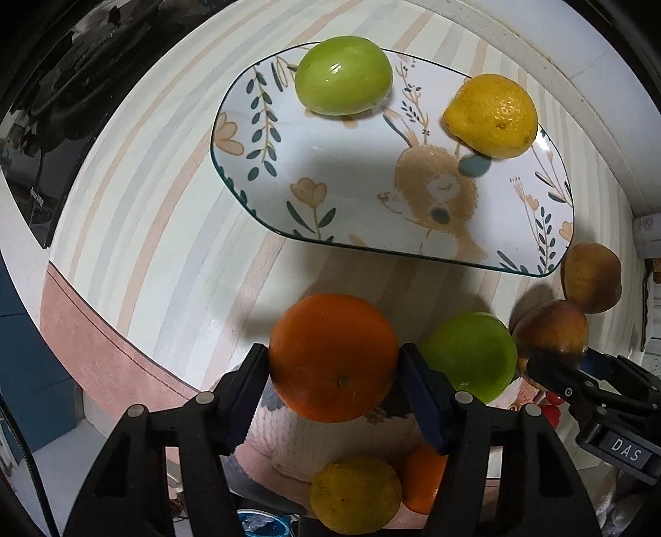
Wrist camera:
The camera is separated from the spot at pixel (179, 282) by 14.0 centimeters.
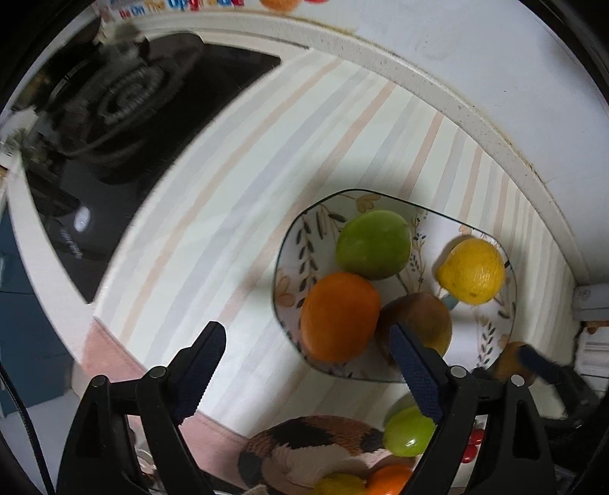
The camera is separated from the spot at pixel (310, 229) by 18.8 centimeters.
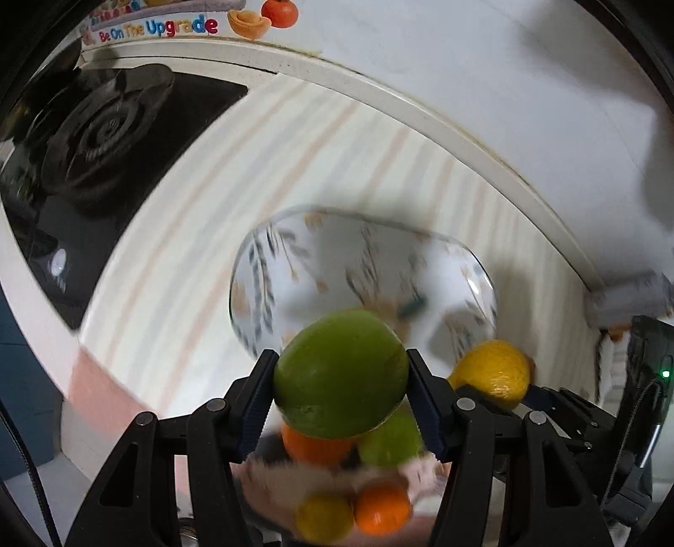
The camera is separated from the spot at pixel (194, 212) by 23.7 centimeters.
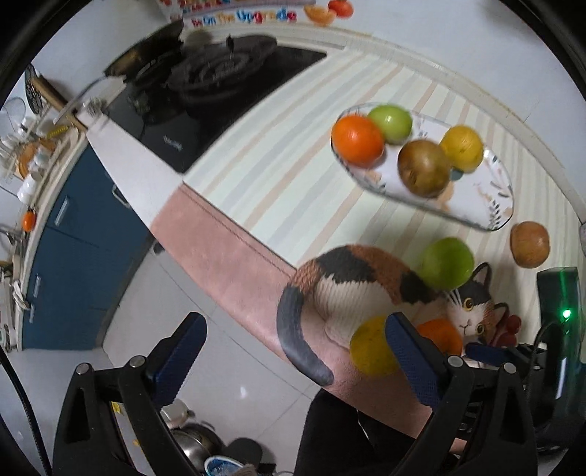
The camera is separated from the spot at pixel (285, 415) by 85.7 centimeters.
